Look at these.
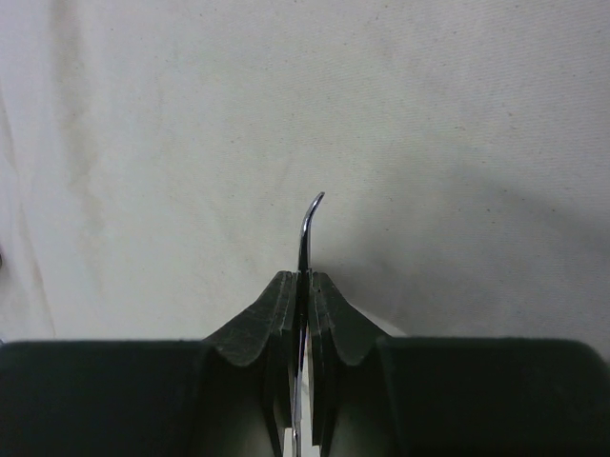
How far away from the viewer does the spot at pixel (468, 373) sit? From the lens, the spot at pixel (468, 373) is about 31 mm away.
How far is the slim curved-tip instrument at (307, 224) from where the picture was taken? From the lens, the slim curved-tip instrument at (307, 224) is about 137 mm away.
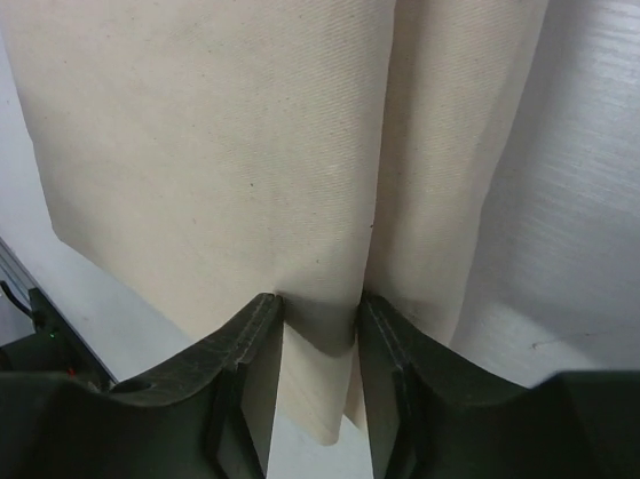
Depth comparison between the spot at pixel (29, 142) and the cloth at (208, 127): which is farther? When the spot at pixel (29, 142) and the cloth at (208, 127) are compared by camera distance, the farther is the spot at pixel (29, 142).
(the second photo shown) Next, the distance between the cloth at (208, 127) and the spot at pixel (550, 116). Straight-line distance, the cloth at (208, 127) to the spot at pixel (550, 116): 102 mm.
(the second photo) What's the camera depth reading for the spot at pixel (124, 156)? The z-distance from the camera to the spot at pixel (124, 156) is 191 mm.
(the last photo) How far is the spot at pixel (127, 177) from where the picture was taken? The camera depth at the spot at pixel (127, 177) is 196 mm.
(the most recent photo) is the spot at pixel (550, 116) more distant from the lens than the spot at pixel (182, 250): no
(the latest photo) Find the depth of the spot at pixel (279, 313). The distance between the camera and the spot at pixel (279, 313) comes out to 128 mm.
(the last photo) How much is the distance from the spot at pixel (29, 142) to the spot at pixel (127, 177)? The 3D distance between the spot at pixel (29, 142) and the spot at pixel (127, 177) comes to 339 mm.
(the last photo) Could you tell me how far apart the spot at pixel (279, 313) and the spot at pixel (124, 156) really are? The 3D distance between the spot at pixel (279, 313) and the spot at pixel (124, 156) comes to 111 mm.
